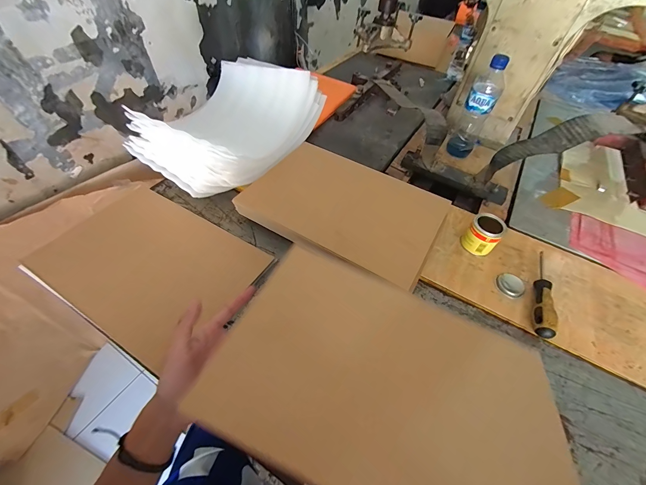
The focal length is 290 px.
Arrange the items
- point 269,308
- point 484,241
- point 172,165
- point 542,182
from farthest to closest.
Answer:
1. point 542,182
2. point 172,165
3. point 484,241
4. point 269,308

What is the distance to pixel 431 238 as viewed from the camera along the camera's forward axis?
19.69 inches

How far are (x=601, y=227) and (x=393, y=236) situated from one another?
470 mm

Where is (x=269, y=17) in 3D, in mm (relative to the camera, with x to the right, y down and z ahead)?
(-240, -1017, 1308)

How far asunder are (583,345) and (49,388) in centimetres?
156.9

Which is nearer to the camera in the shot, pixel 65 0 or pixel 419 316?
pixel 419 316

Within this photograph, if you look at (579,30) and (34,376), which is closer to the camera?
(579,30)

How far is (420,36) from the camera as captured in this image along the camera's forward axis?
1.12 metres

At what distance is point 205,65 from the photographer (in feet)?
3.76

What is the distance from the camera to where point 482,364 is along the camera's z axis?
320 mm

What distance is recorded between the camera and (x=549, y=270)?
527mm

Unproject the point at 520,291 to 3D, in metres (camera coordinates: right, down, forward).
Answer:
(0.331, 0.082, 0.484)

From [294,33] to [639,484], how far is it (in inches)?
72.07

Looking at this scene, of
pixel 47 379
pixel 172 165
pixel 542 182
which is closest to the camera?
pixel 172 165

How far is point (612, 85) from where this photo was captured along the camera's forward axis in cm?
105.0

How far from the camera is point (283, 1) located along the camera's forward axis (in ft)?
4.36

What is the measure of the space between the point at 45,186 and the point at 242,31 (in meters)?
0.94

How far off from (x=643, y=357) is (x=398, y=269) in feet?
1.26

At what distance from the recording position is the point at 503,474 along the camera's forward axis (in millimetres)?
256

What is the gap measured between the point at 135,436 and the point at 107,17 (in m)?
1.10

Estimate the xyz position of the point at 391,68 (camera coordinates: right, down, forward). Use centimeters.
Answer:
(23.8, -60.2, 99.9)

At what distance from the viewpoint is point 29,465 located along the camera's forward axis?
101.4cm

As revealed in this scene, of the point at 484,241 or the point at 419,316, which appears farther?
the point at 484,241
